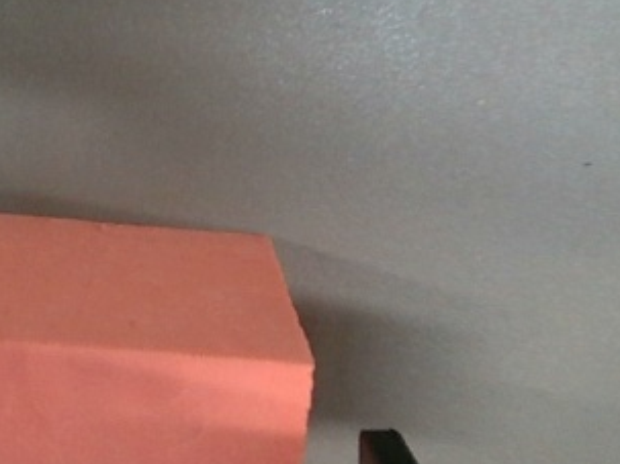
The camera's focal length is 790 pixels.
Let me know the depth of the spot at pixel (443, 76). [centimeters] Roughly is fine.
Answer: 17 cm
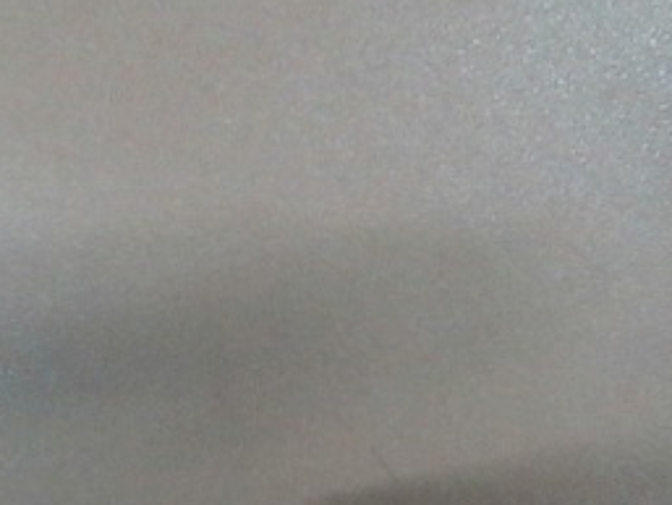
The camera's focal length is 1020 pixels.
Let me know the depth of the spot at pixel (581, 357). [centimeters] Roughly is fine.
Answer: 20 cm
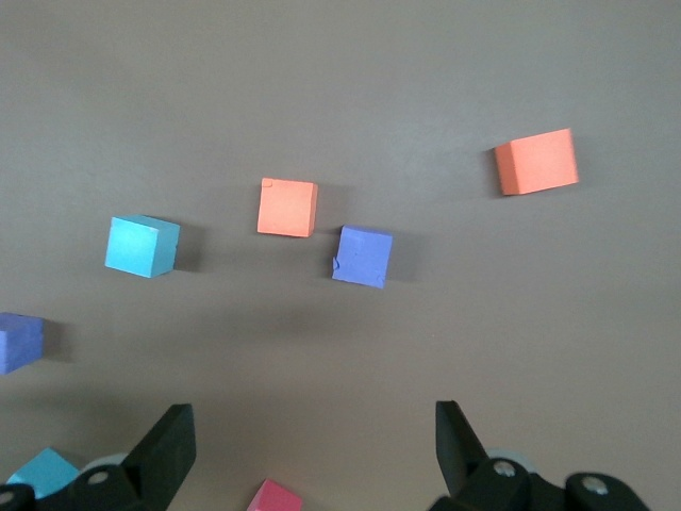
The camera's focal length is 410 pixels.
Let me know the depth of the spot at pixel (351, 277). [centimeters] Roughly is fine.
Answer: 47 cm
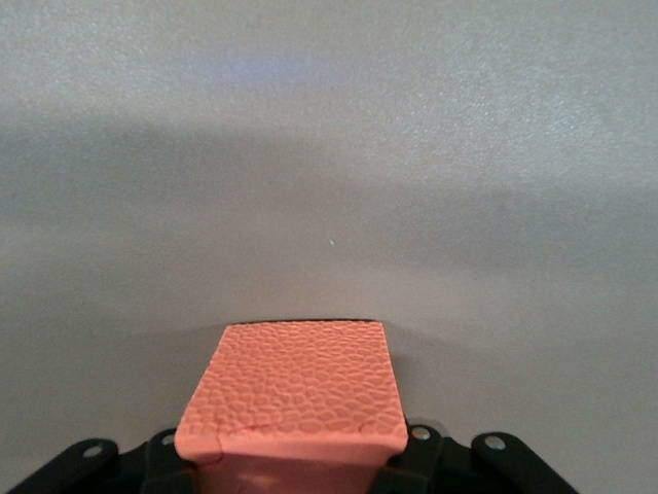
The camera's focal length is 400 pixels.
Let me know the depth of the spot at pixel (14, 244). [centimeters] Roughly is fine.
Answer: 14 cm
